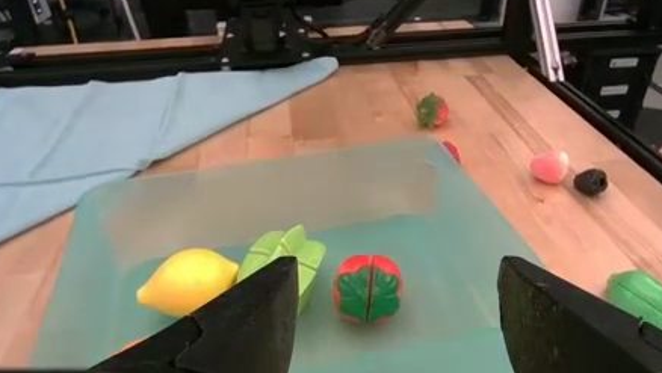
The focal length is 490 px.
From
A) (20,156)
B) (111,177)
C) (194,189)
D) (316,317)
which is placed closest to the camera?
(316,317)

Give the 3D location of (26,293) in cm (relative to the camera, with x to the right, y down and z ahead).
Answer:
(-21.1, 7.4, 34.7)

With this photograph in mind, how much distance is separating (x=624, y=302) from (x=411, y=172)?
17.3cm

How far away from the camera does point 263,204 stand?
37.6cm

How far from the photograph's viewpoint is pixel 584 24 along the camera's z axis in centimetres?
74.6

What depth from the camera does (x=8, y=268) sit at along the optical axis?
1.215ft

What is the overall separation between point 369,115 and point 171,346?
0.506 meters

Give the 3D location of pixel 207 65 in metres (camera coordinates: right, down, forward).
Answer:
(-0.166, -0.163, 0.673)

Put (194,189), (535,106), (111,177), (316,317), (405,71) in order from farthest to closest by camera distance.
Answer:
(405,71) > (535,106) > (111,177) > (194,189) > (316,317)

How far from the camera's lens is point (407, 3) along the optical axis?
0.655 metres

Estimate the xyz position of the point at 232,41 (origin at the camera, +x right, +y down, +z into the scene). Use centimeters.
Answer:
(-13.7, -20.2, 69.3)

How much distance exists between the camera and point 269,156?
488mm

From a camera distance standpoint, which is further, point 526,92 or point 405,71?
point 405,71

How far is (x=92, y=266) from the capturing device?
1.008ft

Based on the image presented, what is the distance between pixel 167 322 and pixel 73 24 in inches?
106.76

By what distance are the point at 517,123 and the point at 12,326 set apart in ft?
1.603

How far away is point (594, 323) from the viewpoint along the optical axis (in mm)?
70

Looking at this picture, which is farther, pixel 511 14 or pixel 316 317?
pixel 511 14

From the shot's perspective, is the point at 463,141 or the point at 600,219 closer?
the point at 600,219

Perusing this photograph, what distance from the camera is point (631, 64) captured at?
724 mm

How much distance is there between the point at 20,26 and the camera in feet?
6.917

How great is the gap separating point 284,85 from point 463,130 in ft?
0.765

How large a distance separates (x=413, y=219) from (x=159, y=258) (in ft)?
0.651
